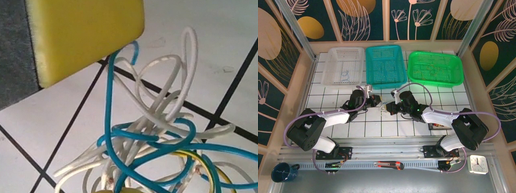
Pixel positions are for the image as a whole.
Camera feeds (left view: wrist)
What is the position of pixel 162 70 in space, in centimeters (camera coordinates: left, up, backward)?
(-2.3, 1.8, -21.9)

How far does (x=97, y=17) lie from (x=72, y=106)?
0.561 ft

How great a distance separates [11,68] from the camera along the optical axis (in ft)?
0.268

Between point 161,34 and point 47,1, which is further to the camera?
point 161,34

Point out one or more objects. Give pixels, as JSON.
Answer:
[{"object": "cables", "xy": [161, 145]}]

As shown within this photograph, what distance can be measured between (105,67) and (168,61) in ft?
0.177

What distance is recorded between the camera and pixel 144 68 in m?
0.222

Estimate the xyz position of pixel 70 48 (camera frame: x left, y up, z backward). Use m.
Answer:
(0.016, 0.013, -0.086)

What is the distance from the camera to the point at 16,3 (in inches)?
3.09

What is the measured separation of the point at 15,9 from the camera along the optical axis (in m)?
0.079

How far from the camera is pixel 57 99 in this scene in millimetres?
267

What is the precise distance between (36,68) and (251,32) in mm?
150

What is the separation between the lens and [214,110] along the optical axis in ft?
0.627

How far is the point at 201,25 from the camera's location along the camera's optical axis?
0.702 feet

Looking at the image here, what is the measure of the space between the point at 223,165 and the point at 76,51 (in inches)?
4.84

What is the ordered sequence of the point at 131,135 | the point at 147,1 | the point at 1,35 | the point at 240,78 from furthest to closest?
the point at 147,1
the point at 240,78
the point at 131,135
the point at 1,35

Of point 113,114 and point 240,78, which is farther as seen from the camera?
point 113,114

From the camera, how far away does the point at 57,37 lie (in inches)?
3.24
